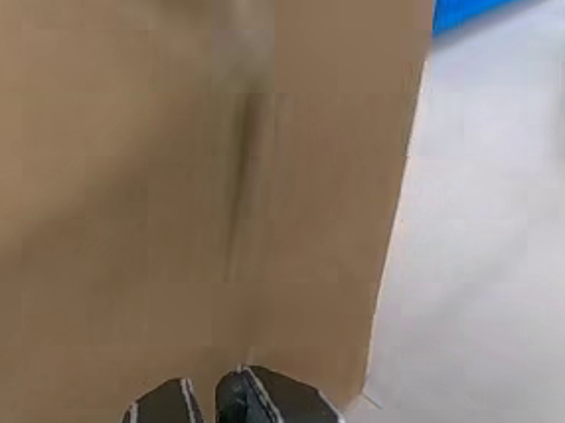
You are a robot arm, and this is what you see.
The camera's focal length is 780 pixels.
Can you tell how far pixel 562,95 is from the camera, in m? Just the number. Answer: 0.482
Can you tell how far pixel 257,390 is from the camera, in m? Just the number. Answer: 0.085
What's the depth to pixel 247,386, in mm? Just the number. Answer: 87
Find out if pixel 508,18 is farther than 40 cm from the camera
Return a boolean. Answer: True
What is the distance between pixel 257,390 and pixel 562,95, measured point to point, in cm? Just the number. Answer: 43.5
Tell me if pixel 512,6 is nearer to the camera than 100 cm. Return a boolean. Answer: True
